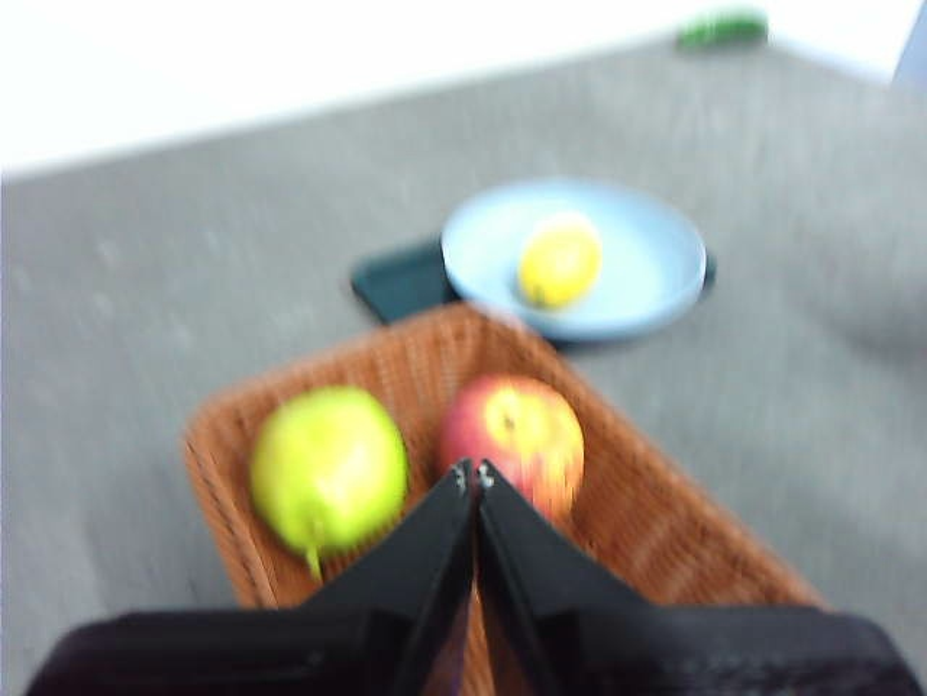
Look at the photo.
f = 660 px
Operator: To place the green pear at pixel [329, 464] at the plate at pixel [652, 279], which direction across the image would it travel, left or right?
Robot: Right
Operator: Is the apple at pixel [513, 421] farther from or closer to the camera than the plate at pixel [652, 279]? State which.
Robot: Closer
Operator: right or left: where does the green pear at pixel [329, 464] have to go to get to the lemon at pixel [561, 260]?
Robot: Right
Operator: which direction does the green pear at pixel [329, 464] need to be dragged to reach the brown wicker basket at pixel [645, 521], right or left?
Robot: Right
